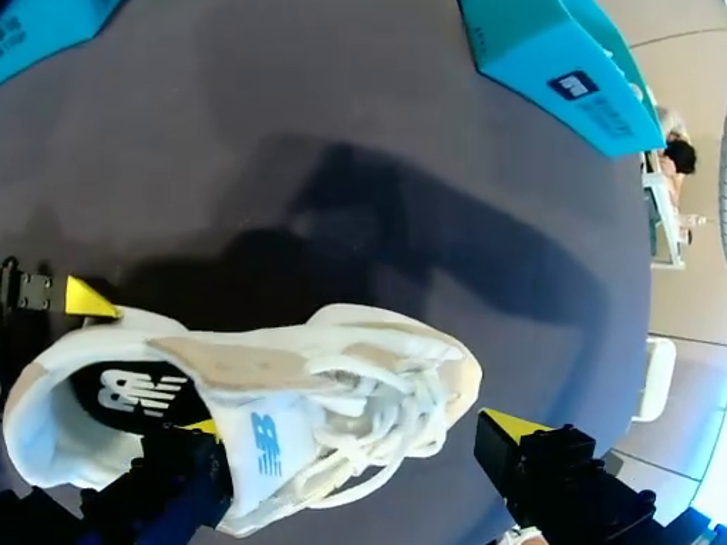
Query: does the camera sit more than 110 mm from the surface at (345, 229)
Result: yes
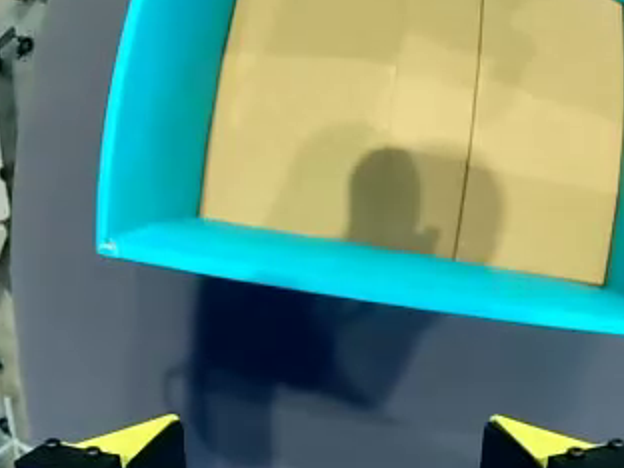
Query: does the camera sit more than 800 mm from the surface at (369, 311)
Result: no
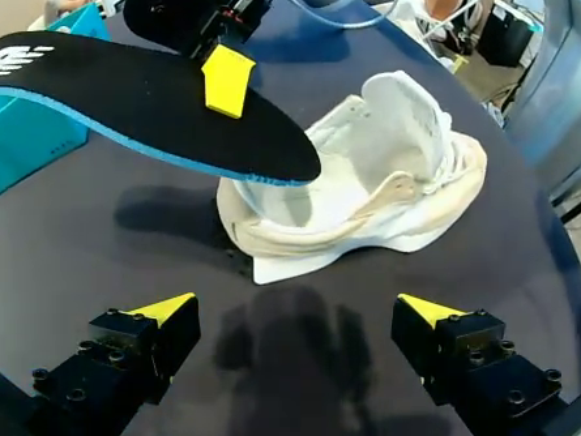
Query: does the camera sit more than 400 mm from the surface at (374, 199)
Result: no
